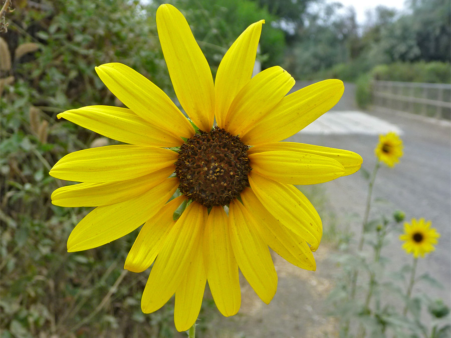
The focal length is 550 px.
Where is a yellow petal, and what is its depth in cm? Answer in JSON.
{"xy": [112, 163], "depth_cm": 15.8}
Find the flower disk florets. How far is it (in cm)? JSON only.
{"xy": [212, 167], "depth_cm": 16.7}
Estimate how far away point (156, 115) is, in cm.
16.0
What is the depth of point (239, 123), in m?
0.164
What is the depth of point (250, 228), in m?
0.163
